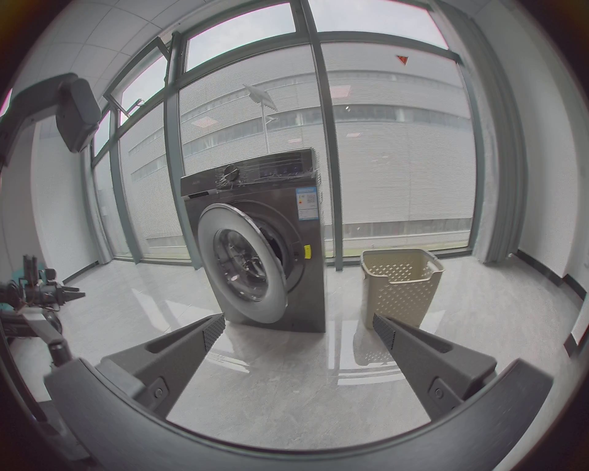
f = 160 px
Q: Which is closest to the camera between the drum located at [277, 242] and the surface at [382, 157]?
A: The drum located at [277, 242] is the nearer one.
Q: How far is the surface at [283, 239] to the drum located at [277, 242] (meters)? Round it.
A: Around 0.03 m.
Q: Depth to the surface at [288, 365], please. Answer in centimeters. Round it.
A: About 57 cm from the camera.
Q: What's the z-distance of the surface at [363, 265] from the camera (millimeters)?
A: Approximately 677 mm.
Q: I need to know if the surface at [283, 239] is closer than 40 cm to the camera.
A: no
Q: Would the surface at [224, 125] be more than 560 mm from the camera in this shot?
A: yes
